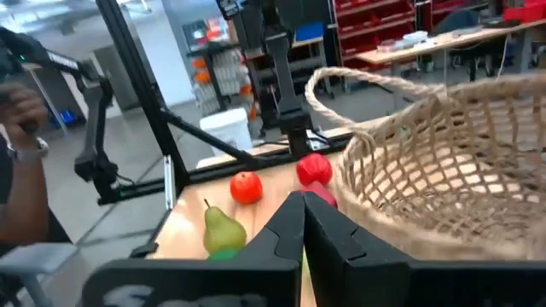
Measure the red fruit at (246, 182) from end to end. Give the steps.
Physical size ~ 7.3 cm
Edge pixels: (246, 171), (246, 204)
Apparent size = 204 - 171 = 33 px
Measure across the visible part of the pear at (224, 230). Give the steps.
Physical size ~ 6.9 cm
Edge pixels: (205, 230), (245, 230)
Apparent size = 245 - 205 = 40 px
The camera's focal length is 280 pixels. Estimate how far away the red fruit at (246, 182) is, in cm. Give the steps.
Distance = focal length * physical size / apparent size = 280 * 7.3 / 33 = 61.9 cm
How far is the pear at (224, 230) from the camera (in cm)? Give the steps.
Distance = focal length * physical size / apparent size = 280 * 6.9 / 40 = 48.3 cm
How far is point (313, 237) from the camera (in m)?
0.084
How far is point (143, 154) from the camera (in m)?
3.909
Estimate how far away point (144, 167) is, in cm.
342.4
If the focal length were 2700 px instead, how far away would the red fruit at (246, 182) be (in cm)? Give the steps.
Distance = focal length * physical size / apparent size = 2700 * 7.3 / 33 = 597.3 cm
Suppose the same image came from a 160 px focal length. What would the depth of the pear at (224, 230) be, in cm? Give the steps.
Distance = focal length * physical size / apparent size = 160 * 6.9 / 40 = 27.6 cm
